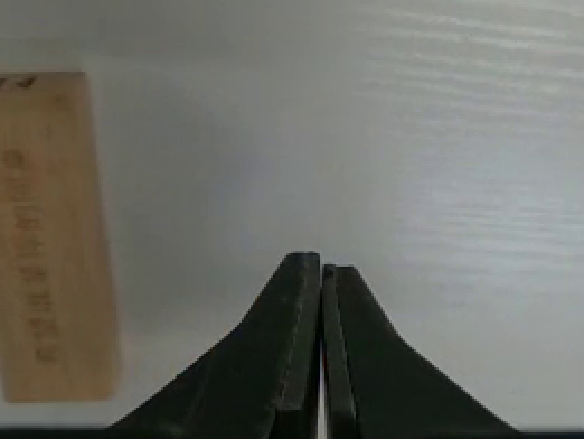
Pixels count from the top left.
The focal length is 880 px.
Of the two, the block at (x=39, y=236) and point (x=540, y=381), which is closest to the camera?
the block at (x=39, y=236)

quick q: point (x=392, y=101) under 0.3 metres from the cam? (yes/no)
yes

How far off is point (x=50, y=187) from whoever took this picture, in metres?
0.185 metres

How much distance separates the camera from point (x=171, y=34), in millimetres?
181 millimetres

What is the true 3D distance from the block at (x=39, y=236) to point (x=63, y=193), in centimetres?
1.1 centimetres

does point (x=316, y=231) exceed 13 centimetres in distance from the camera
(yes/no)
yes

